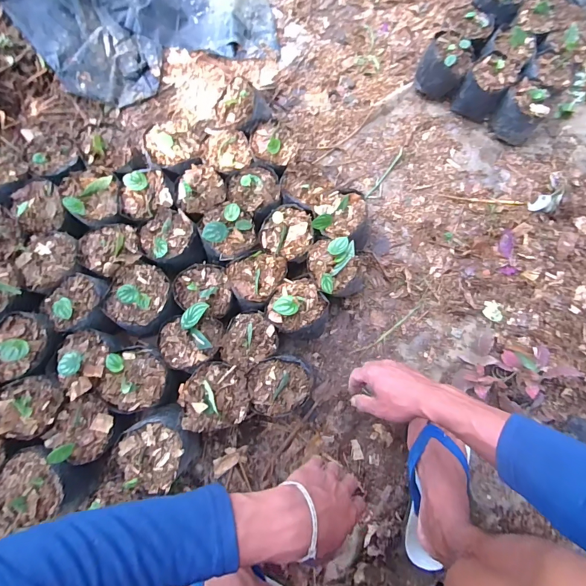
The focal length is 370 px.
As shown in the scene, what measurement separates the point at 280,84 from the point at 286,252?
0.440 m

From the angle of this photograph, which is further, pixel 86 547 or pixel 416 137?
pixel 416 137

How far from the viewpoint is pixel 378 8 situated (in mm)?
858

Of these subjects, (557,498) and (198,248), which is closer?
(557,498)

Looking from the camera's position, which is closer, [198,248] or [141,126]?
[198,248]

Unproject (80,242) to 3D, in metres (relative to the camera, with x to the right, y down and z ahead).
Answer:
(-0.342, -0.086, 0.623)

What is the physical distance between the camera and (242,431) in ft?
2.153

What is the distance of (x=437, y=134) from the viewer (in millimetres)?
769

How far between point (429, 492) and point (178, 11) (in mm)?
1061

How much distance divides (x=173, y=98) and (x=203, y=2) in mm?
264

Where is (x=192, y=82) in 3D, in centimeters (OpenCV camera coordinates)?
(-21.6, -46.4, 79.2)

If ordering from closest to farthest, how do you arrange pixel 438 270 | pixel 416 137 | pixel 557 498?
pixel 557 498 → pixel 438 270 → pixel 416 137

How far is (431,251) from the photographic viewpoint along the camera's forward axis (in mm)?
710

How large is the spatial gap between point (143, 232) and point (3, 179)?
0.241 meters

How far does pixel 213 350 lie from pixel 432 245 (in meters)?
0.459

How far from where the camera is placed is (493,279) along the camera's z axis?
67.5 centimetres

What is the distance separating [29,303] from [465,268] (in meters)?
0.762

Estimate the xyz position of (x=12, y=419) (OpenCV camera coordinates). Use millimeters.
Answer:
(-402, 178, 579)

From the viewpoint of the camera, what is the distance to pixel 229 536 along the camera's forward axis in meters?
0.327

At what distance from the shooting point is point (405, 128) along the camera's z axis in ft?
2.533

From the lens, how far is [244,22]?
810 mm

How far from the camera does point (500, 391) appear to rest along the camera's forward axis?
62.0cm

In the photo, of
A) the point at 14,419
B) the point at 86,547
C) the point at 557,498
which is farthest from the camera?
the point at 14,419
